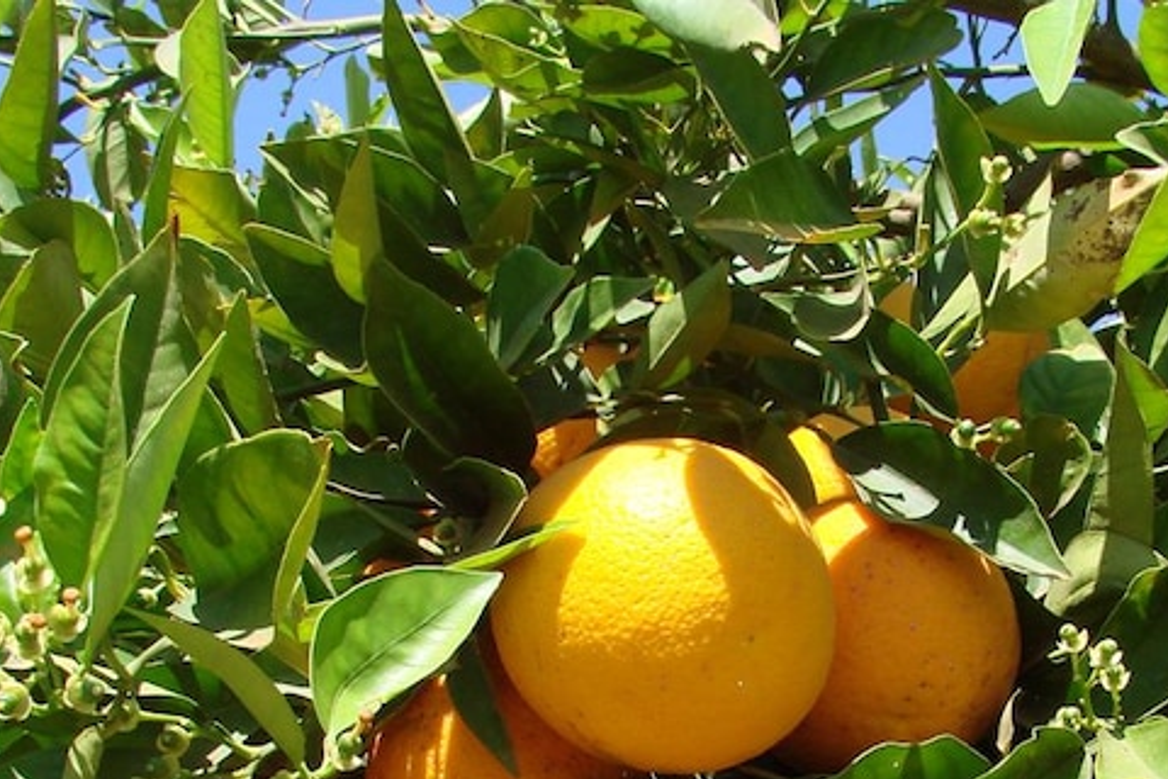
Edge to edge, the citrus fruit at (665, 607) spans 7.9 centimetres.
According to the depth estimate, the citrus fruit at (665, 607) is 62.6 centimetres from the camera.
